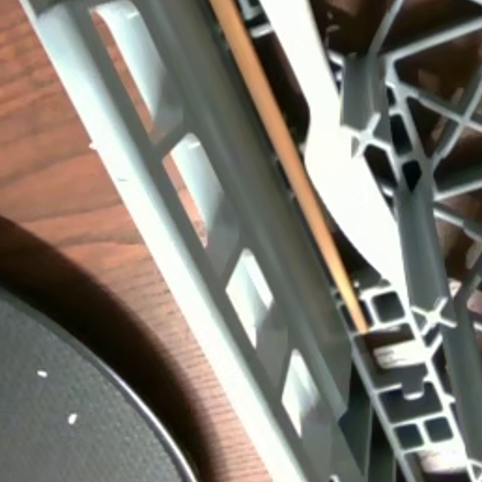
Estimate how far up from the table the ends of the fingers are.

~155 millimeters

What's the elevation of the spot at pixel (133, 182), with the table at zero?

~100 millimeters

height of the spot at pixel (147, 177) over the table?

~99 millimeters

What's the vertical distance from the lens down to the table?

~229 millimeters

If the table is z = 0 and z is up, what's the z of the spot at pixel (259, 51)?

~15 millimeters

